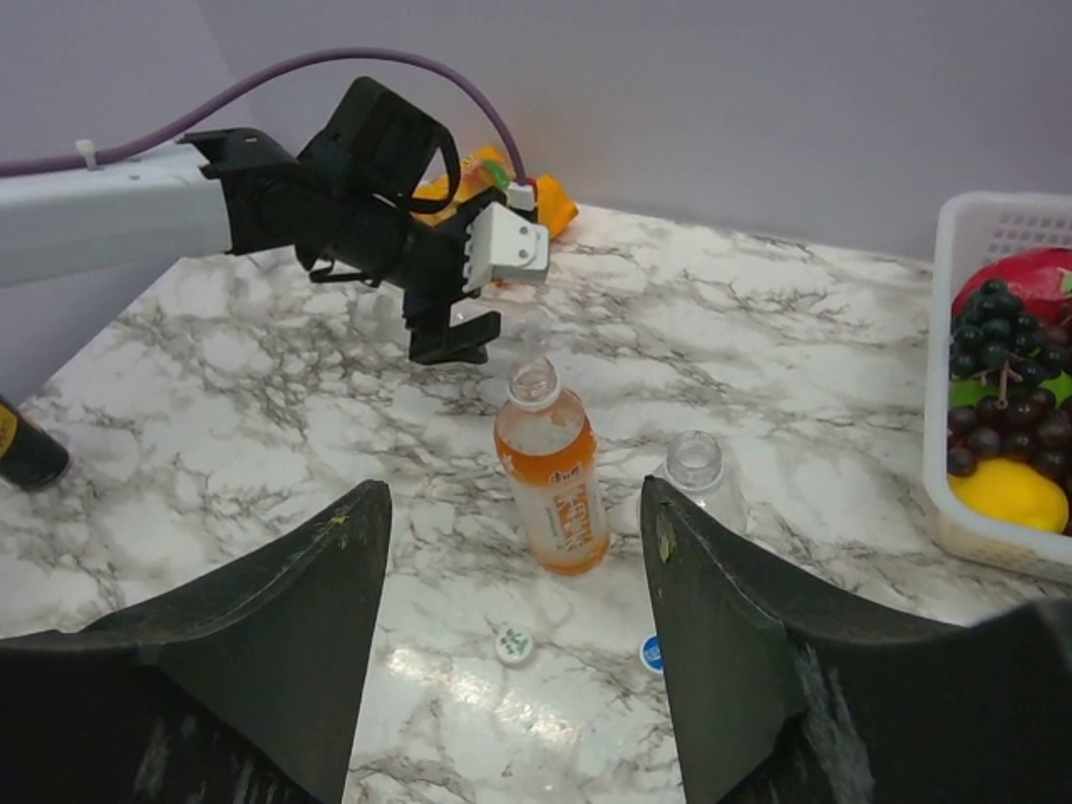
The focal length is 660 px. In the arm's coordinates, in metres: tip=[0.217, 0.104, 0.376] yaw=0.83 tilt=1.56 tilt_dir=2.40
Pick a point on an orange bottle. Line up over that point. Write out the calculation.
Orange bottle: at (545, 439)
Where the gripper would land: (610, 783)
Offset right in the picture ≈ -0.015 m
Offset up in the picture ≈ 0.147 m
Picture right, in the arm's axes = (cos(yaw), sin(yaw)) = (cos(0.83), sin(0.83)) = (0.675, 0.738)
Picture up, in the arm's axes = (-sin(yaw), cos(yaw)) = (-0.738, 0.675)
Move = offset right × picture right + offset up × picture up = -0.015 × (0.675, 0.738) + 0.147 × (-0.738, 0.675) = (-0.119, 0.088) m
Goal = tip + move = (0.217, 0.104) + (-0.119, 0.088) = (0.098, 0.192) m
Distance to move = √((-0.119)² + 0.088²) = 0.148 m
Lined up already (within 0.02 m)? 0.148 ≥ 0.02, so no
